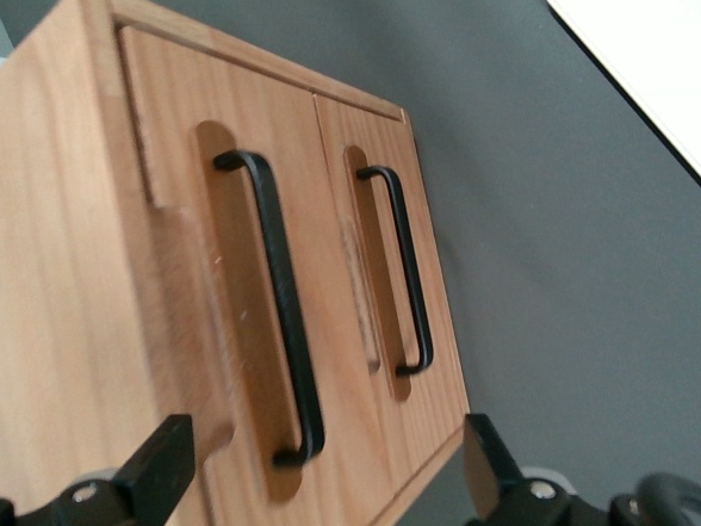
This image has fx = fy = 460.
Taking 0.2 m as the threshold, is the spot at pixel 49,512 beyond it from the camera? no
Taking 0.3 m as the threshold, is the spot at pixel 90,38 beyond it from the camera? no
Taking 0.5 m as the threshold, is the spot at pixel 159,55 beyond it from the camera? no
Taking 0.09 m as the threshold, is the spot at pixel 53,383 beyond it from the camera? yes
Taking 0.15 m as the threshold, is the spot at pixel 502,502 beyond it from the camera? no
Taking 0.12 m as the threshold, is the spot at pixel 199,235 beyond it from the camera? yes
